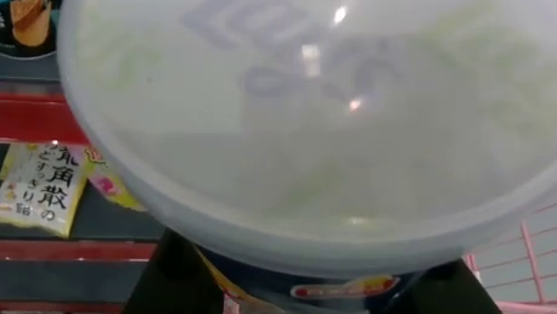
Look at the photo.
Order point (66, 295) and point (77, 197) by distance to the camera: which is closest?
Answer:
Of point (66, 295) and point (77, 197), the one in front from the camera's view is point (77, 197).
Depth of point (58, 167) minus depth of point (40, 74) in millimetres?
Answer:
The camera's distance to point (58, 167) is greater than its distance to point (40, 74) by 381 millimetres.
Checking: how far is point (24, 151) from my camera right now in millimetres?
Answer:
The camera is separated from point (24, 151) by 651 millimetres.
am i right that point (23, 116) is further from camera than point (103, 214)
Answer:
Nope.
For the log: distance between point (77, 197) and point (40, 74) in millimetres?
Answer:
Measured in 3D, the distance from point (77, 197) to point (40, 74) is 427 millimetres.
